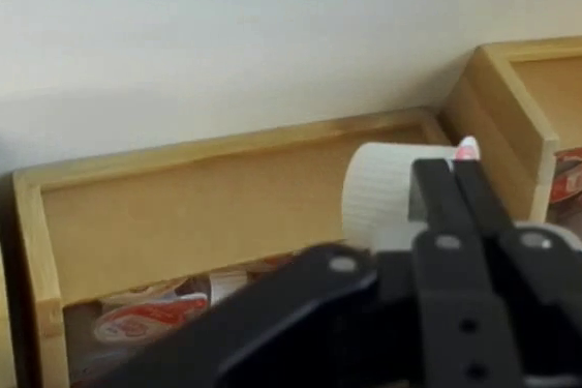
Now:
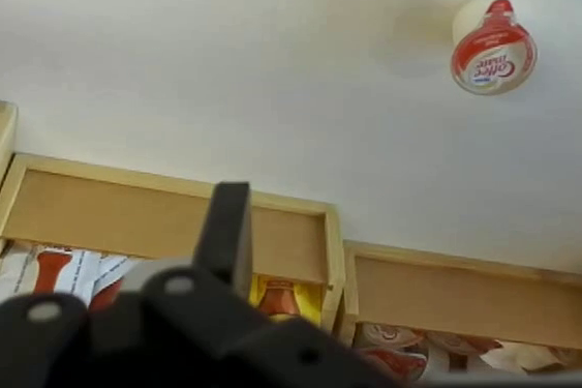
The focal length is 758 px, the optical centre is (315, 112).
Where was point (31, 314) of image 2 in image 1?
on the gripper
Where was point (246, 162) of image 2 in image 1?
out of view
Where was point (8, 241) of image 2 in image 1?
out of view
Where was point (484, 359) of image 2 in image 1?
hidden
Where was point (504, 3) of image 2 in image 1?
out of view
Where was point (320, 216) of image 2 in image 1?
out of view
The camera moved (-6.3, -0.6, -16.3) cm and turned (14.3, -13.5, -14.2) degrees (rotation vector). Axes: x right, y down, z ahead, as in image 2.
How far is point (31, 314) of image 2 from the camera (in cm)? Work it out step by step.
Same point in image 1: it moves with the camera, so can't triangulate
Depth by eye ≈ 10.5 cm
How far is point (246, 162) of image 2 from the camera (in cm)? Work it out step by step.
Same point in image 1: out of view, so can't triangulate
Depth by eye ≈ 38.3 cm
